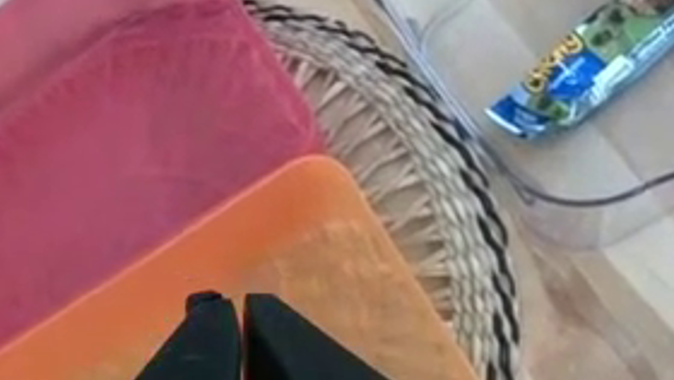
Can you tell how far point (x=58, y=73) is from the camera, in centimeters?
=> Maybe 48.1 centimetres.
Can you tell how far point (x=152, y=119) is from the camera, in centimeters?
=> Maybe 45.3 centimetres.
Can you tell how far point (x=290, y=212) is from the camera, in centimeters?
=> Maybe 37.5 centimetres.
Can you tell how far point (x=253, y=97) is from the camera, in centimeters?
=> Maybe 44.1 centimetres.
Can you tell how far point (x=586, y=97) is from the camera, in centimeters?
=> Maybe 37.8 centimetres.
